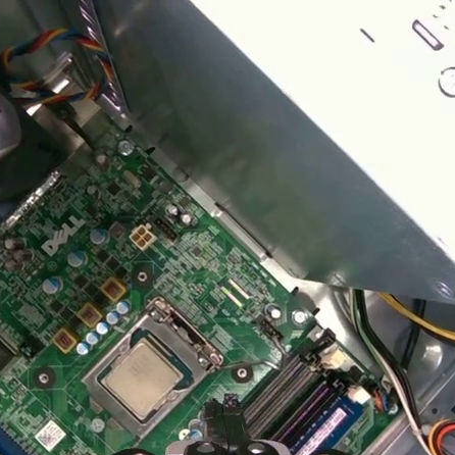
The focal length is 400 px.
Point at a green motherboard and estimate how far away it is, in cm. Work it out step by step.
Location: (112, 310)
Edges: (3, 430), (211, 216)
Size in pixels = √((211 - 3)² + (430 - 216)²) = 298 px
True size ≈ 16.0 cm
Depth = focal length · true size / size in pixels = 400 · 16.0 / 298 = 21.5 cm
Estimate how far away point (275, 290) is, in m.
0.223
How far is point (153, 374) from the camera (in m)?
0.213
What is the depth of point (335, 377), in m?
0.212
